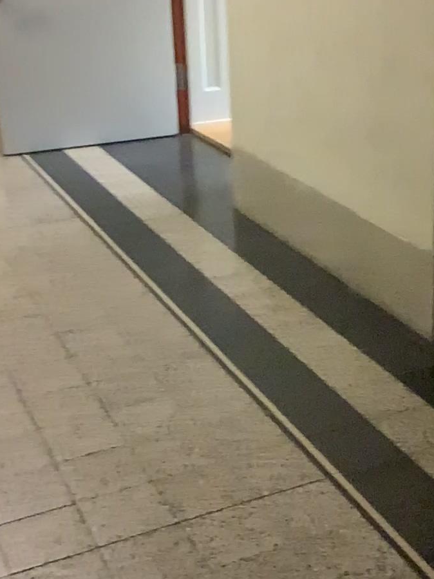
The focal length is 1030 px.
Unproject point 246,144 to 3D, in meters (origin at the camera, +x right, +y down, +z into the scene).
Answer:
(0.13, -0.64, 4.47)

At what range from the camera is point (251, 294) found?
378 centimetres

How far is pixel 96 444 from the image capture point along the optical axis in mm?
2868

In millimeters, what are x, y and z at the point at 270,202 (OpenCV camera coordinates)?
(230, -371, 4362)

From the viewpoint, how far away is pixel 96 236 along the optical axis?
14.6ft

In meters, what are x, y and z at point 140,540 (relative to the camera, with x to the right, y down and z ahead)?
(-0.18, 0.58, 2.46)

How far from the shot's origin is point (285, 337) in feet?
11.2

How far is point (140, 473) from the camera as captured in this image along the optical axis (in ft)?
8.95

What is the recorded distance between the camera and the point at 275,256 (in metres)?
4.14

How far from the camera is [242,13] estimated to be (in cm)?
419

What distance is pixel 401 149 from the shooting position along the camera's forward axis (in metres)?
3.29

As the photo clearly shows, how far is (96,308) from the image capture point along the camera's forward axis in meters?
3.73
